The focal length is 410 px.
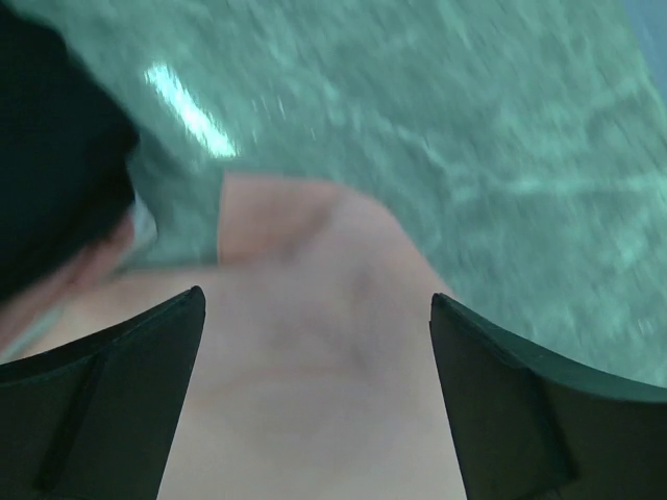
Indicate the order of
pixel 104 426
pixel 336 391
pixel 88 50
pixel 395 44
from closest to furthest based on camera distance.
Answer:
1. pixel 104 426
2. pixel 88 50
3. pixel 395 44
4. pixel 336 391

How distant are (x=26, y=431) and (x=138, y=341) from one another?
0.118 ft

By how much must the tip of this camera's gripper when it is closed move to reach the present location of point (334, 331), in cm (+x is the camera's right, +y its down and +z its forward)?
(0.7, 3.0, 9.5)

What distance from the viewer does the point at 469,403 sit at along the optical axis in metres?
0.106

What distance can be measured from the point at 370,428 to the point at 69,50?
265 mm

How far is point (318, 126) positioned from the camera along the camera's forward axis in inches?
8.71

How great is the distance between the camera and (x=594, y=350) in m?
0.297

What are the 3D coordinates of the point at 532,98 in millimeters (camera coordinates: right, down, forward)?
(123, -95, 249)

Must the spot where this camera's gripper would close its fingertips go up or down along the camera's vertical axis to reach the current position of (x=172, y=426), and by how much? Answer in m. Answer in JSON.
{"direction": "down", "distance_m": 0.035}

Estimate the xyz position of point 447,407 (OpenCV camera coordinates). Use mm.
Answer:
(36, 48, 125)

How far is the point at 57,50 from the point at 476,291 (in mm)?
247

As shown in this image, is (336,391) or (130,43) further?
(336,391)

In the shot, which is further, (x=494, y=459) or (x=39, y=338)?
(x=39, y=338)

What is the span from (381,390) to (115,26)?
0.246 m

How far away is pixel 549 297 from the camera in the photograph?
27.9cm

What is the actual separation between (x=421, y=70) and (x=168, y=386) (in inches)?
8.10

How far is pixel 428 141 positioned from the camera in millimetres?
238

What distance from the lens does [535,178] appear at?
25.9 cm

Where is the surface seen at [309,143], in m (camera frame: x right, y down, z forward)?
(-0.012, -0.059, 0.222)

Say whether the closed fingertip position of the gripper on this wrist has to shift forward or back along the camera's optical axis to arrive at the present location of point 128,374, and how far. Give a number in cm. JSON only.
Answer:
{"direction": "back", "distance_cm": 5.4}

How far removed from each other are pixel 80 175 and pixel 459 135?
7.77 inches

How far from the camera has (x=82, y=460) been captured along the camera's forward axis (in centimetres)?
7.9

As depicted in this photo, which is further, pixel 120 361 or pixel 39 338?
pixel 39 338

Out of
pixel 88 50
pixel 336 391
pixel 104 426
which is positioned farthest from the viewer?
pixel 336 391

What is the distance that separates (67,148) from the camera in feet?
0.427

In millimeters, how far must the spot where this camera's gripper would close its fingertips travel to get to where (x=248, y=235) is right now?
88

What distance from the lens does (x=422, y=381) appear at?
0.872 ft
